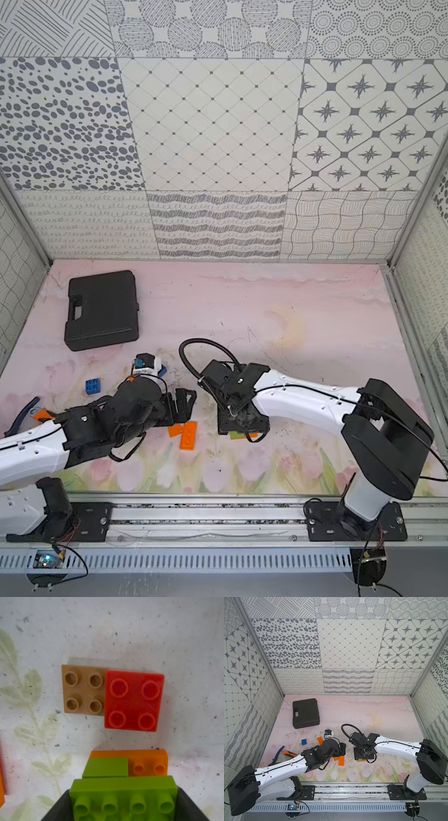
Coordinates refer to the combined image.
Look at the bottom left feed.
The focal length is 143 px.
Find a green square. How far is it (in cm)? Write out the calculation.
Position in the image: (105, 768)
Endpoints: (85, 768), (128, 766)
Size in the image = √((128 - 85)² + (768 - 766)²) = 43 px
Physical size ≈ 3.0 cm
Depth = focal length · physical size / size in the image = 143 · 3.0 / 43 = 10.0 cm
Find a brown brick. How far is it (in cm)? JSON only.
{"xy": [83, 688], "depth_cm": 9.7}
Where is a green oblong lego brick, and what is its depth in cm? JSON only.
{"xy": [124, 808], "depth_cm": 8.5}
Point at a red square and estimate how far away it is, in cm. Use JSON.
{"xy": [133, 701], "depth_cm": 7.7}
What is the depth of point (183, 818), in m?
0.07
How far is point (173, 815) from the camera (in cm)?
7.8
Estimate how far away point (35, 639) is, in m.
0.10
